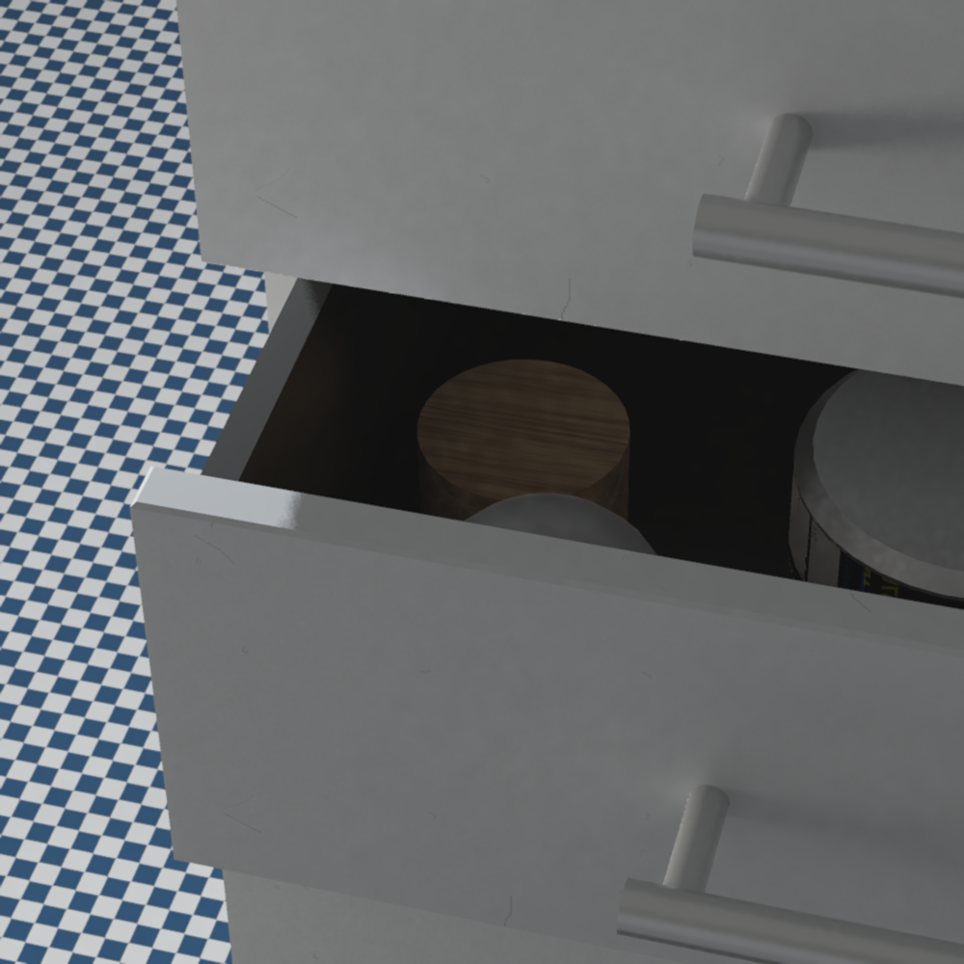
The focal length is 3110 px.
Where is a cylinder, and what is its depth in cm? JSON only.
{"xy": [522, 439], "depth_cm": 71.5}
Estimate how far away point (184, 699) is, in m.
0.624
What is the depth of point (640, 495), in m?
0.739
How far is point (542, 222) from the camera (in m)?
0.579
